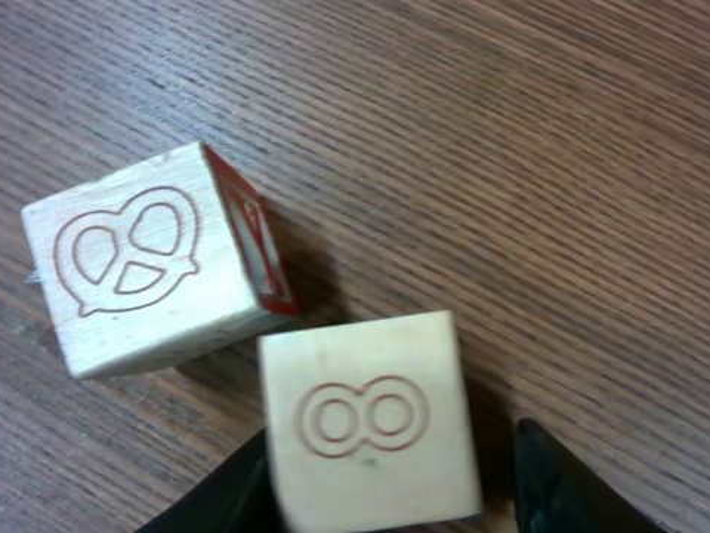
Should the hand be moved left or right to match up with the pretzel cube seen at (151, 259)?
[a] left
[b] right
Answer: [a]
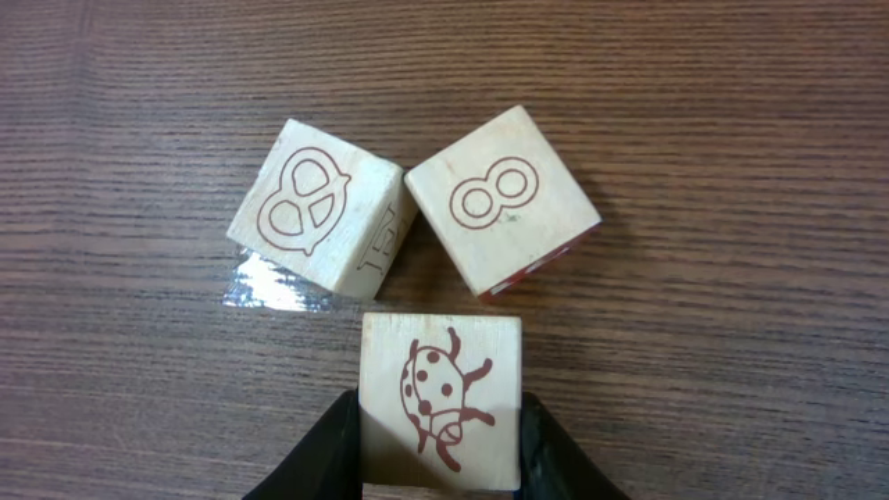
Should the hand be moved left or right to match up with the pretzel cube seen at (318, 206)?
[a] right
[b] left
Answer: [b]
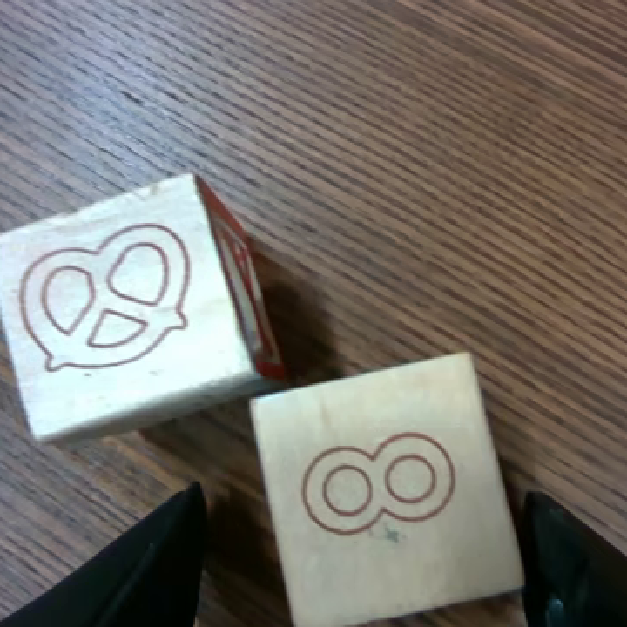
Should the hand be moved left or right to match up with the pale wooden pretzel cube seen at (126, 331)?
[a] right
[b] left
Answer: [b]
